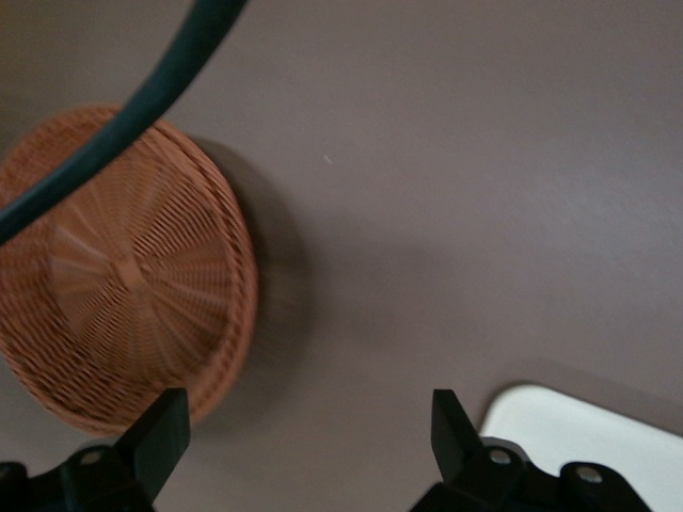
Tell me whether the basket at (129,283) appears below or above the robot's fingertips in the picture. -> In the picture, the basket at (129,283) is above the robot's fingertips.
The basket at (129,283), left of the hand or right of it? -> For alignment with the basket at (129,283), the direction of travel is left.
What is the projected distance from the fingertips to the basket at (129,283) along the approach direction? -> Only counting the approach direction, the basket at (129,283) is forward of the fingertip plane by 23.3 centimetres.
